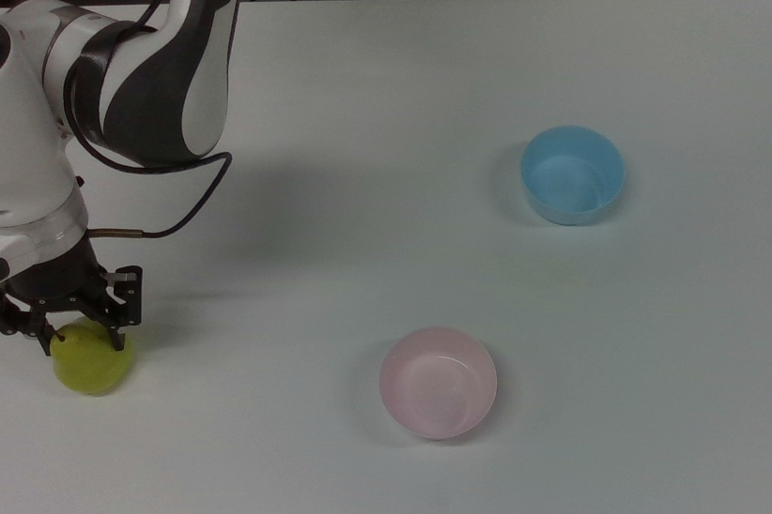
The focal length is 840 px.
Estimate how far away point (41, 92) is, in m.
0.591
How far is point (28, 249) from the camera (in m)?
0.645
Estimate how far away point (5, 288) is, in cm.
73.4
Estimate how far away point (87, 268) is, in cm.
72.2
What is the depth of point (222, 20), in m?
0.638
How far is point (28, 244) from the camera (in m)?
0.641
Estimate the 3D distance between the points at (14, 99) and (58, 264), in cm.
16.7
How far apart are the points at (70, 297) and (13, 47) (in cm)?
25.4
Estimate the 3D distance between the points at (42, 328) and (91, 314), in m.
0.066
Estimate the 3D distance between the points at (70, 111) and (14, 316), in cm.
25.5
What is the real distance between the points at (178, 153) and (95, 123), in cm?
6.2
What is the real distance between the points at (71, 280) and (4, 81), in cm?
20.6
